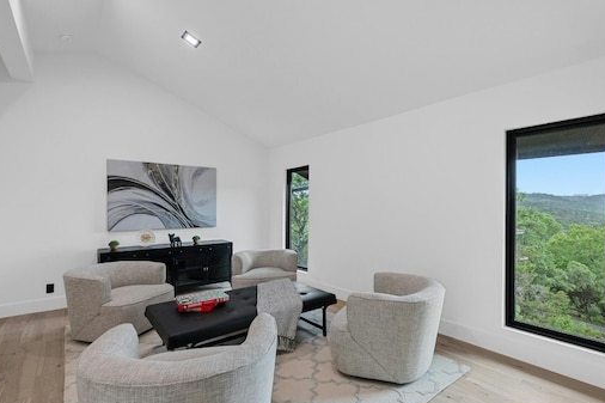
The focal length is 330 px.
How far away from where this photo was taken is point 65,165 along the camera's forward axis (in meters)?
4.35

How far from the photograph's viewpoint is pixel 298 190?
5.50 meters

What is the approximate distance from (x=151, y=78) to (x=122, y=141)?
99 centimetres

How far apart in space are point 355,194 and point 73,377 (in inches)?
128

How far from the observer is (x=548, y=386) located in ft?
7.20

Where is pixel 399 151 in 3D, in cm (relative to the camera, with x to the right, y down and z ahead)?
(112, -57, 363)

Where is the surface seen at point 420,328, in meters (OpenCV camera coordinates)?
(0.83, 0.88, 2.18)

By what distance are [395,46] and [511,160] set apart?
1.44 metres

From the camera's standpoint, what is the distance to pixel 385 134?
3.81 m

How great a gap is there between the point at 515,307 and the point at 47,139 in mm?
5453

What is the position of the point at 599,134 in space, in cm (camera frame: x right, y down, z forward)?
(225, -51, 228)

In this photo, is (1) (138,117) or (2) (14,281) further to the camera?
(1) (138,117)

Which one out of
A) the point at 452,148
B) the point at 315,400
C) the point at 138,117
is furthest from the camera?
the point at 138,117

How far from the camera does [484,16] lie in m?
2.20

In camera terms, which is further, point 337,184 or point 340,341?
point 337,184

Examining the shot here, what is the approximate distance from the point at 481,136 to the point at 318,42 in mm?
1726

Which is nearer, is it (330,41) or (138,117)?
(330,41)

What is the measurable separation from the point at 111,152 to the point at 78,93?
2.60 feet

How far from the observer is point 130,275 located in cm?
372

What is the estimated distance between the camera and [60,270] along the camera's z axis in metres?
4.30

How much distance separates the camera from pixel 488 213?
9.16 feet

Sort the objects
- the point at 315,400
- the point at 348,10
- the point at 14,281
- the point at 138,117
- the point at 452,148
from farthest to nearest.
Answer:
the point at 138,117 > the point at 14,281 > the point at 452,148 > the point at 348,10 > the point at 315,400

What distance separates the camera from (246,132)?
5575 mm
